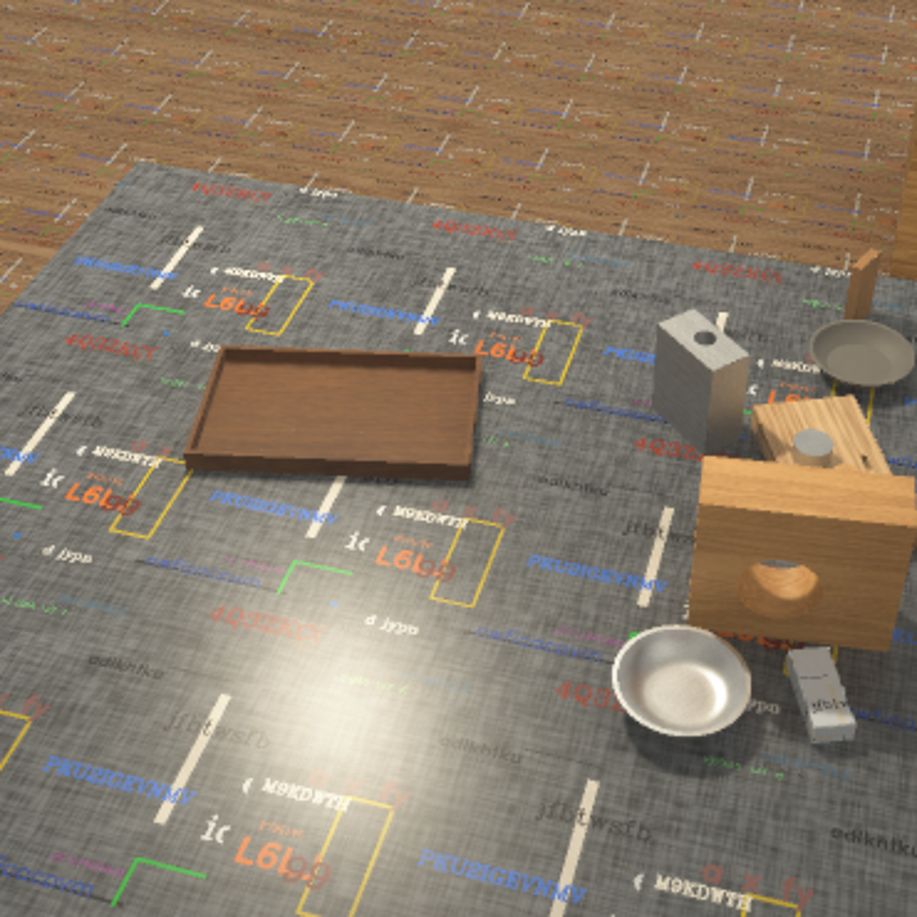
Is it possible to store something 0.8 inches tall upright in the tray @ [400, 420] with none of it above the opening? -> Nope.
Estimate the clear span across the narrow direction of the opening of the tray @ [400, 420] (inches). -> 4.4
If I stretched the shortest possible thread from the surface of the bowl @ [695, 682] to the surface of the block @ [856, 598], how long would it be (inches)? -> 0.6
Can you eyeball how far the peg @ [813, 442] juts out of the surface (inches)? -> 0.5
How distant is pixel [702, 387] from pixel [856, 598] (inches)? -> 7.6
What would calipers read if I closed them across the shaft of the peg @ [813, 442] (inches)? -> 1.1
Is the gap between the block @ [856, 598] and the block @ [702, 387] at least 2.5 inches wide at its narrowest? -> Yep.
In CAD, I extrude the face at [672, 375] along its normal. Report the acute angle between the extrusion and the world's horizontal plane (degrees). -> 0
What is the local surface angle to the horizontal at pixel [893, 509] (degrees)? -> 0
